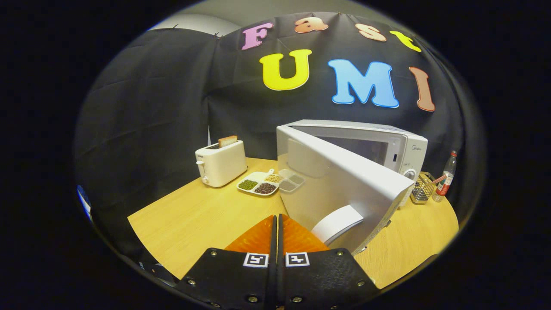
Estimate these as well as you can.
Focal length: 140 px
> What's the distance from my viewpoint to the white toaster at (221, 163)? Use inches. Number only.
18.8
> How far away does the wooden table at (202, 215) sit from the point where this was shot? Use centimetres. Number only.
33.5
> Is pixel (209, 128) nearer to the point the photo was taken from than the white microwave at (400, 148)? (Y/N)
N
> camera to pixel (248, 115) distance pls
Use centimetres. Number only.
77.6
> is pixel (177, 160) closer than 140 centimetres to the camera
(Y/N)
Y
